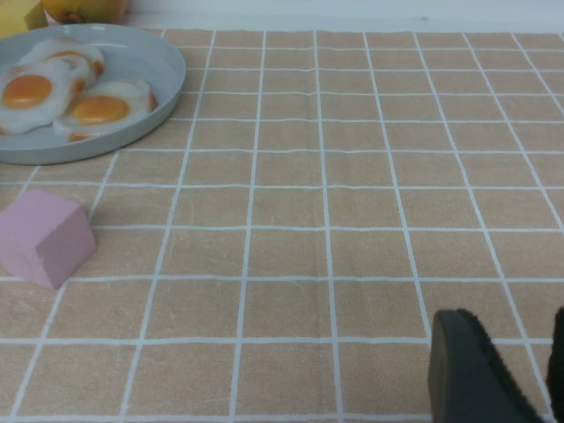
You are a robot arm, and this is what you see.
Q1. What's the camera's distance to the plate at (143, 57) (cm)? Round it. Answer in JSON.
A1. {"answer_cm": 46}

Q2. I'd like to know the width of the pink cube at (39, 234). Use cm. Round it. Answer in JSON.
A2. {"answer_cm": 5}

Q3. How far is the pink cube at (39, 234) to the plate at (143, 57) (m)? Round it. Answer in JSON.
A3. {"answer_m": 0.24}

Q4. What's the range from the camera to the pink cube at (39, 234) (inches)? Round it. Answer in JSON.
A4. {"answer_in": 10}

